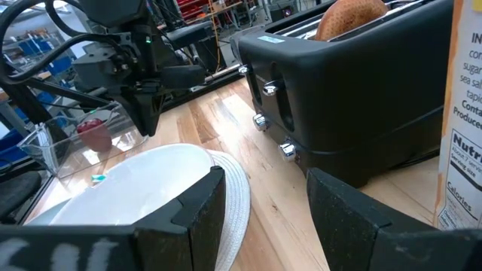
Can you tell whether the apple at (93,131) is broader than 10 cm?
No.
